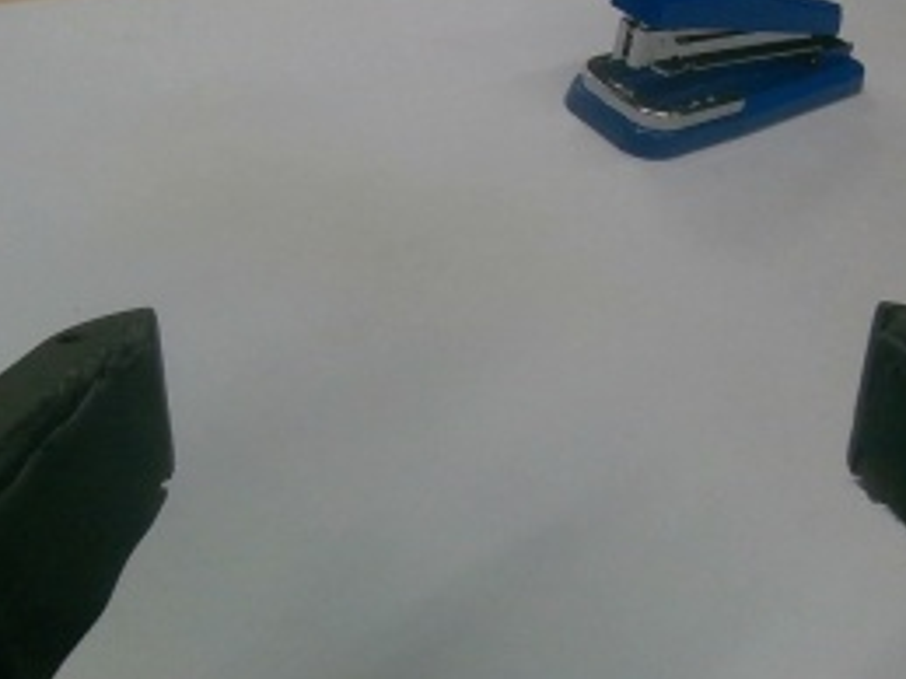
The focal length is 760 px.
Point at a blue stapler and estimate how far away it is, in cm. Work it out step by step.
Location: (729, 57)
Endpoints: (567, 92), (832, 3)
Size in pixels = √((832 − 567)² + (92 − 3)²) = 280 px
Physical size ≈ 11.5 cm
Distance from the camera = focal length × physical size / size in pixels = 760 × 11.5 / 280 = 31.2 cm
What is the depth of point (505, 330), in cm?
21.3
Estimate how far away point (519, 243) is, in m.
0.243
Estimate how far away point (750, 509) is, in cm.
17.5
